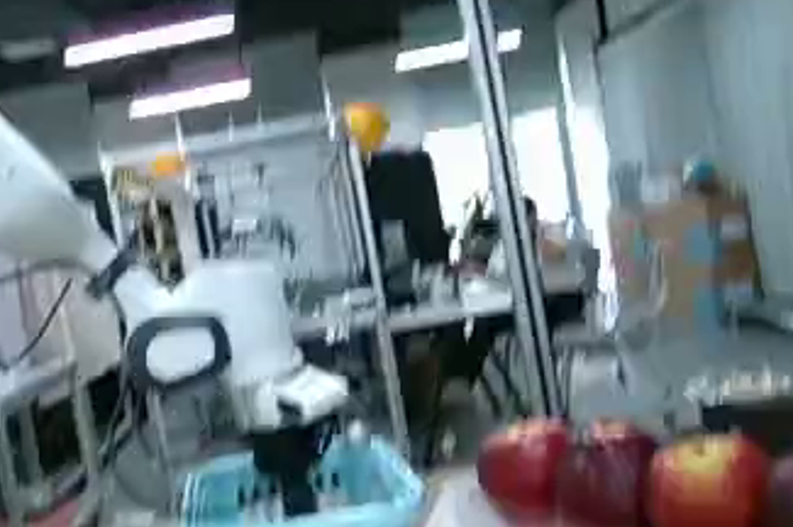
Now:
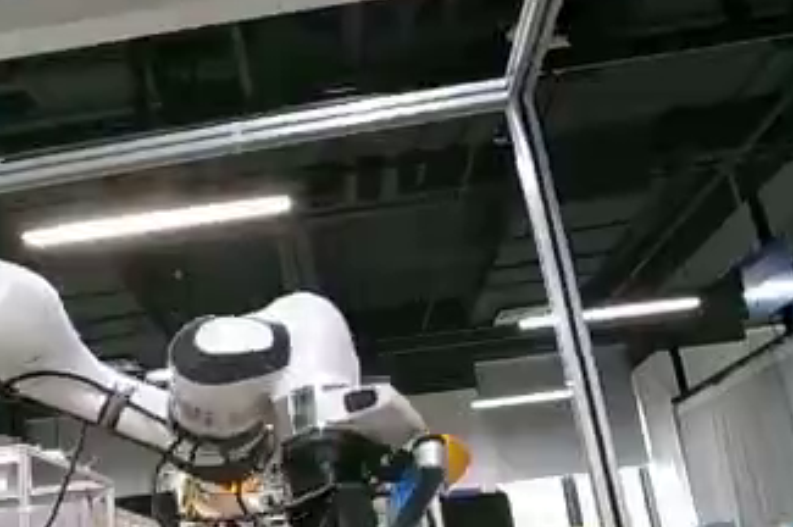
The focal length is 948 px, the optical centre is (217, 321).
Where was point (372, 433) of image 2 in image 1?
moved
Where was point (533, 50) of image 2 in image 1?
out of view
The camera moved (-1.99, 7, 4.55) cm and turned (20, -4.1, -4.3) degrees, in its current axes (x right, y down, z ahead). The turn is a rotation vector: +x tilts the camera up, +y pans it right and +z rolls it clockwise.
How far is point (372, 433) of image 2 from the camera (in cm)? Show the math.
In image 1: it moved, so can't triangulate
Depth by eye ≈ 77.9 cm
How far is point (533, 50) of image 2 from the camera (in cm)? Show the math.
In image 1: out of view, so can't triangulate
Depth by eye ≈ 141.3 cm
